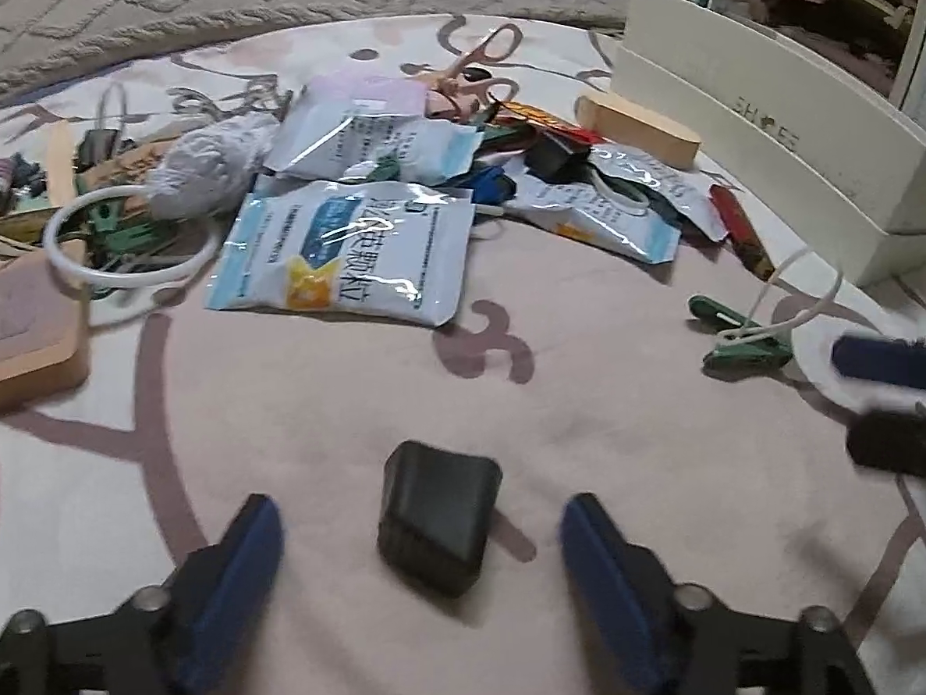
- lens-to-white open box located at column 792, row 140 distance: 227 millimetres
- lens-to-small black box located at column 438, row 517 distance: 100 millimetres
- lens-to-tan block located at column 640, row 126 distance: 265 millimetres
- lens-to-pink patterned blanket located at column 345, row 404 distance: 143 millimetres
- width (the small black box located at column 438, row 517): 25 millimetres
